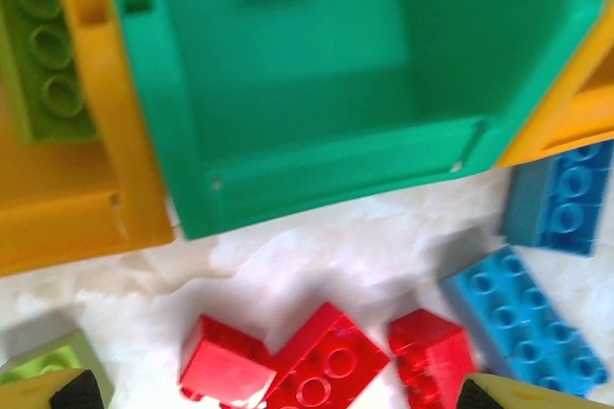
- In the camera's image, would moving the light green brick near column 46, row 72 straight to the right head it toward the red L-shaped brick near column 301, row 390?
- yes
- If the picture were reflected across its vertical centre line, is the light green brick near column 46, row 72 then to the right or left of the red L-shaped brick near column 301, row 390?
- right
